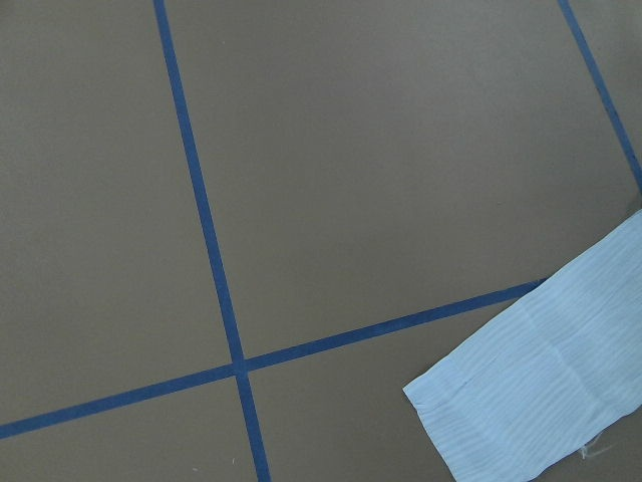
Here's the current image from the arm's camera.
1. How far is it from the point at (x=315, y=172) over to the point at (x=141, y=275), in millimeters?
172 millimeters
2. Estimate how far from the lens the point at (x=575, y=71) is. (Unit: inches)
18.0 inches
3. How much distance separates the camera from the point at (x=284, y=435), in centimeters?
36.6 centimeters
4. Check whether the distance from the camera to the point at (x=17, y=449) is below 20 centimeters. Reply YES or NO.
NO
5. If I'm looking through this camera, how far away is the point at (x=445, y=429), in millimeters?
374 millimeters
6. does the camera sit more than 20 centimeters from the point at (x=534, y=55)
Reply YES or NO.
YES
